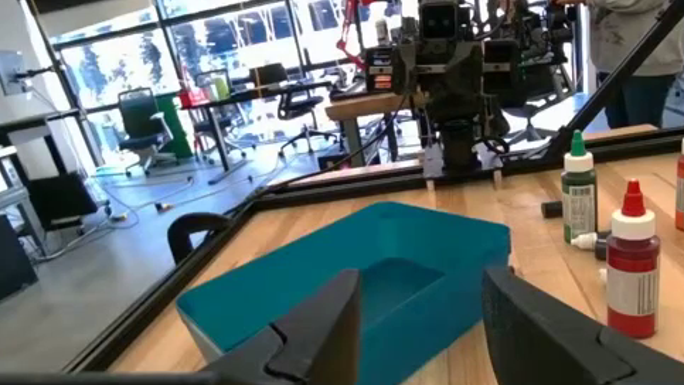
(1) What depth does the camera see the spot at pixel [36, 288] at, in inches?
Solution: about 120.9 in
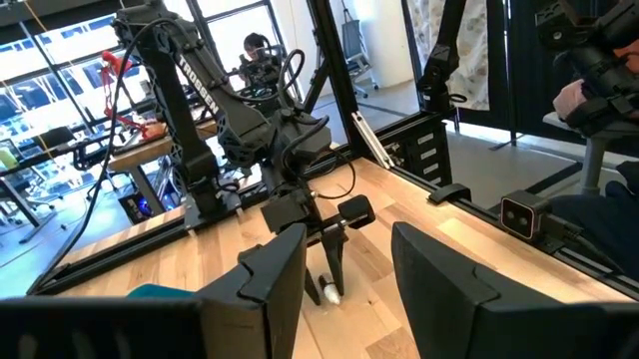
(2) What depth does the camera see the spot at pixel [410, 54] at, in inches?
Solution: about 109.2 in
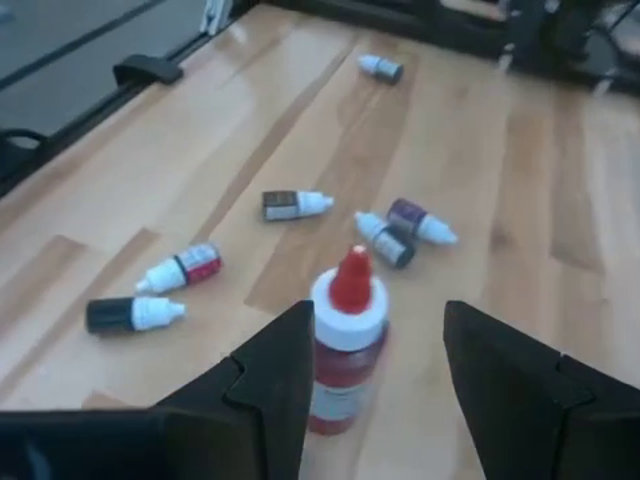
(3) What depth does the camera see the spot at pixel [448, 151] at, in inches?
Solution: about 14.5 in
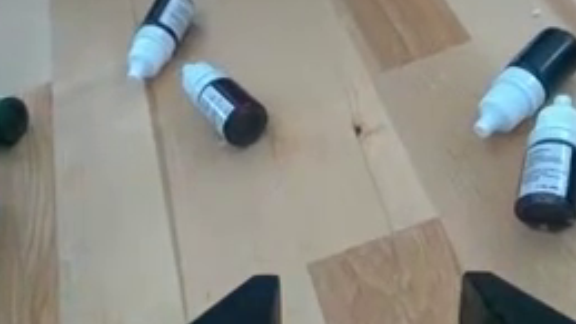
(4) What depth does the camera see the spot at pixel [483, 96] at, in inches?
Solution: about 10.4 in
